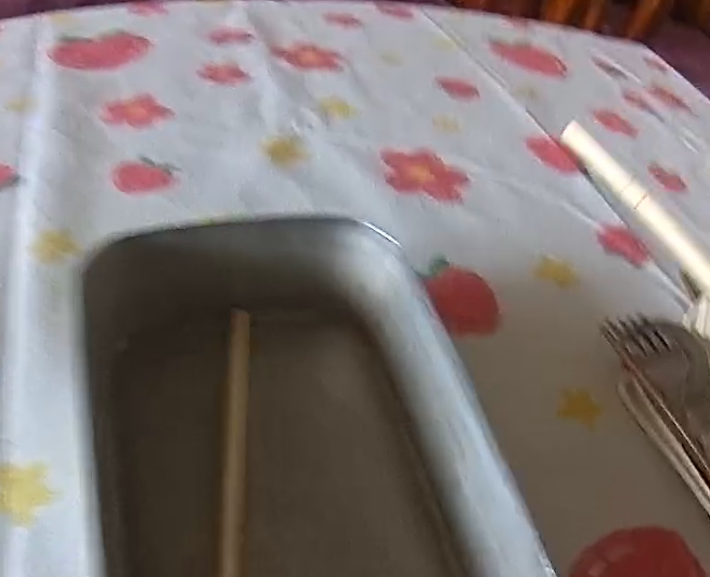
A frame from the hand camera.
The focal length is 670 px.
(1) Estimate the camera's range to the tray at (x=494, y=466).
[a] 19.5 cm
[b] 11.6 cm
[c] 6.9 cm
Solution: a
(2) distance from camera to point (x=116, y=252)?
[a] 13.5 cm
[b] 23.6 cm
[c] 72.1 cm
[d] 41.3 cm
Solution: b
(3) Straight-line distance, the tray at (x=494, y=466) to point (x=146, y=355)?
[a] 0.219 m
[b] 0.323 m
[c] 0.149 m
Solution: c
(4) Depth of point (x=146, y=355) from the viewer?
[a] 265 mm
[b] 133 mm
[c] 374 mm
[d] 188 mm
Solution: a
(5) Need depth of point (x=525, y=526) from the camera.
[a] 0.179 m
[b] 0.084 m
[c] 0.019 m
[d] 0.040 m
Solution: a
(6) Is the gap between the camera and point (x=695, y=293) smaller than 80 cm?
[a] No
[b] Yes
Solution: b
